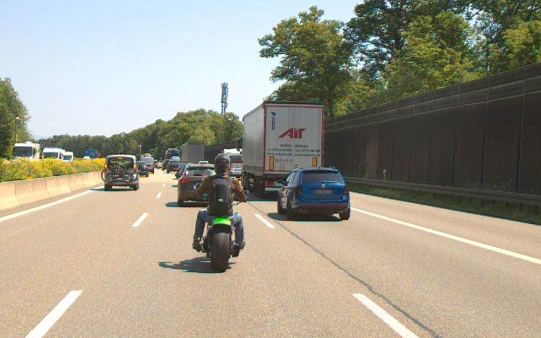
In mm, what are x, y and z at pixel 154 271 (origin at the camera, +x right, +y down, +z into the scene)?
(-1644, 1393, 13207)

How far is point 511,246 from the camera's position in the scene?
59.6 ft

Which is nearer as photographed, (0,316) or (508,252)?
(0,316)

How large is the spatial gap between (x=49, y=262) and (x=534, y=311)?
7.51 meters

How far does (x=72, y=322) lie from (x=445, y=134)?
119 ft

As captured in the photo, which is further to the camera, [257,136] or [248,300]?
[257,136]

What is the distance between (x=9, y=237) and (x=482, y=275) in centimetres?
968

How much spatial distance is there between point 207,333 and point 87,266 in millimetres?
5762

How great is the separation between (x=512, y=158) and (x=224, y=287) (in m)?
25.2

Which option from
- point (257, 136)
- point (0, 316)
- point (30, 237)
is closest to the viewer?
point (0, 316)

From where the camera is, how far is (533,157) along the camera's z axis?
32828 millimetres

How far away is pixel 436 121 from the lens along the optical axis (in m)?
45.1

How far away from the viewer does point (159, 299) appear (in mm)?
10649

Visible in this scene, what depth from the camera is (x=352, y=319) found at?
9.36 metres

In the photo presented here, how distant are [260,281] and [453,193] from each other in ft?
88.2

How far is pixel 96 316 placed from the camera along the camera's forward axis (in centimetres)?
930

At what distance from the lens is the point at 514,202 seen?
32.6m

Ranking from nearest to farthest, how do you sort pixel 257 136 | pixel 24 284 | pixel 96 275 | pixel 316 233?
pixel 24 284
pixel 96 275
pixel 316 233
pixel 257 136

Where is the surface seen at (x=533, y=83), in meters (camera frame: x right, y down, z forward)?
(9.25, -2.88, 33.25)

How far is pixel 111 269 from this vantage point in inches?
537

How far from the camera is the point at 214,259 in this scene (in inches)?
509

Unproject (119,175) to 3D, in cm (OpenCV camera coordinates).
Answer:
(-782, 30, 4783)

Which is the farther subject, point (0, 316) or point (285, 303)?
point (285, 303)
